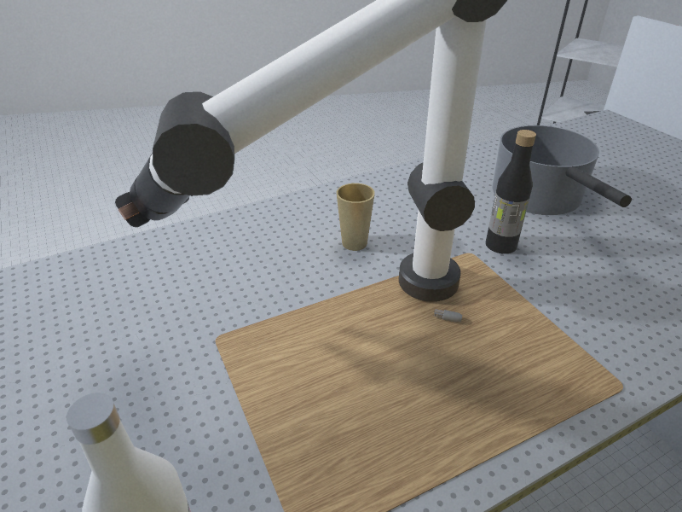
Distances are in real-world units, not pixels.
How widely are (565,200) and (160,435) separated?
2.879 feet

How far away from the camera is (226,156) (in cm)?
52.1

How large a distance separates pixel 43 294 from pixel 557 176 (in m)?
0.98

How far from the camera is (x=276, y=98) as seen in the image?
0.54 m

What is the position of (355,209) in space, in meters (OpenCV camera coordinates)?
(0.027, -0.083, 0.928)

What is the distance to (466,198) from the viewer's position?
0.77 meters

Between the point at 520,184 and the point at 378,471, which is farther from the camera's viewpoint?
the point at 520,184

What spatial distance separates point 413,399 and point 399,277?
0.806ft

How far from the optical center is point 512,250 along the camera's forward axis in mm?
987

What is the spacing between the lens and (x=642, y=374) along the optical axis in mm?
758

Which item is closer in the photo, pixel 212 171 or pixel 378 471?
pixel 212 171

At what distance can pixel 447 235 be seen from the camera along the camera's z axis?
0.82 meters

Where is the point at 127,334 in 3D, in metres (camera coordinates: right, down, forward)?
(-0.338, 0.125, 0.822)

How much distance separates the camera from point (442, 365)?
768 millimetres

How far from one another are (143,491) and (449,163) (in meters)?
0.56

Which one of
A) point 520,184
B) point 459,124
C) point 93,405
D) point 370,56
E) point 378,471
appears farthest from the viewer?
point 520,184

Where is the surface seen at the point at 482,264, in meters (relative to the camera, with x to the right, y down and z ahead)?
(0.262, 0.017, 0.957)

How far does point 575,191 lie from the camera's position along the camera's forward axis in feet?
3.51

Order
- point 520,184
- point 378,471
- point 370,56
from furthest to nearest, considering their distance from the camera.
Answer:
point 520,184, point 378,471, point 370,56

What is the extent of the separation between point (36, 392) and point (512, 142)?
41.12 inches

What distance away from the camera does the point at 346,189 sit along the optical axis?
97.2 centimetres

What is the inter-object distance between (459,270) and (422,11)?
0.44m
